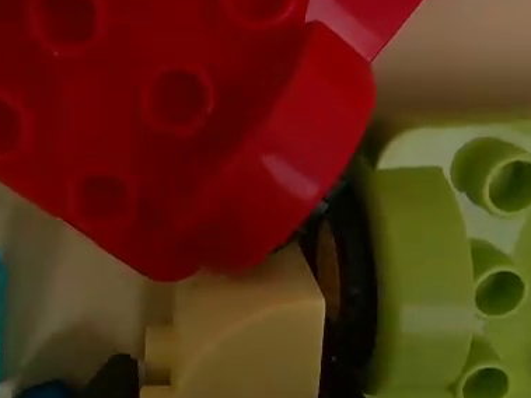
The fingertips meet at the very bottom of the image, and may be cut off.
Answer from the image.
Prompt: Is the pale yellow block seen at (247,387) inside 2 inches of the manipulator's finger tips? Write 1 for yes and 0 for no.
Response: 1

